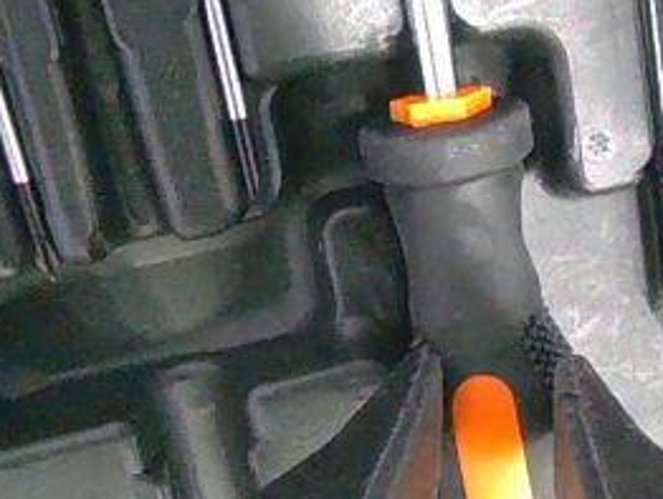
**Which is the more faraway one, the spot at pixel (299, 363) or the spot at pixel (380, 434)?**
the spot at pixel (299, 363)

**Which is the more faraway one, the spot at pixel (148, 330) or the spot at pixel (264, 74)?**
the spot at pixel (148, 330)

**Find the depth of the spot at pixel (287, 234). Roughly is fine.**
161 millimetres

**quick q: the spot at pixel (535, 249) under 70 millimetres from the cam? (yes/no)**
no

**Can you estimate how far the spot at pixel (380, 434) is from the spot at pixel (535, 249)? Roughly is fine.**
59 millimetres

